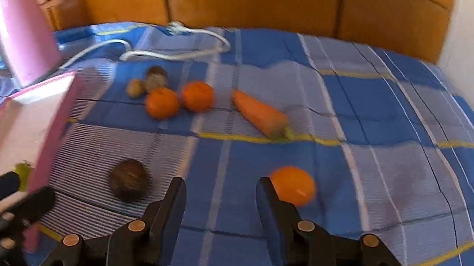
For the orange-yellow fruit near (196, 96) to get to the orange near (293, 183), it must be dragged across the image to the right.
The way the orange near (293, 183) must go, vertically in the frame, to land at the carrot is up.
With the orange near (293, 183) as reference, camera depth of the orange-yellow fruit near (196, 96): farther.
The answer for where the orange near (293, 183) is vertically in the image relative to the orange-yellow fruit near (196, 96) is down.
